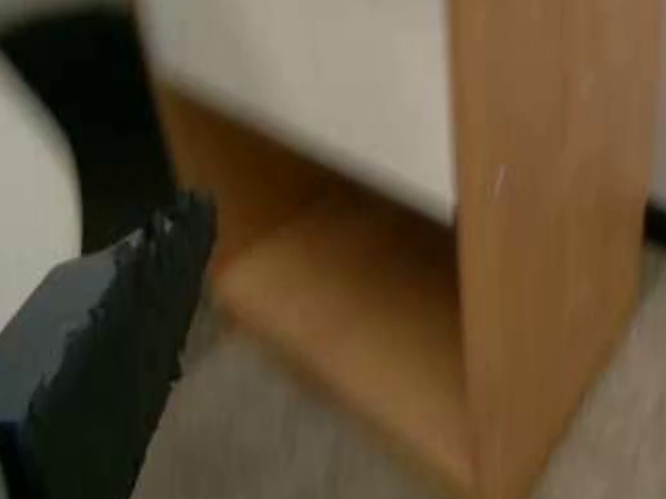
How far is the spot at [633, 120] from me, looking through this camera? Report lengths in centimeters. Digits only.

57.7

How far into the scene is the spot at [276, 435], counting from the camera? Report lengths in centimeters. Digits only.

76.9

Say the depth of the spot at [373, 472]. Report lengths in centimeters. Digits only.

70.1

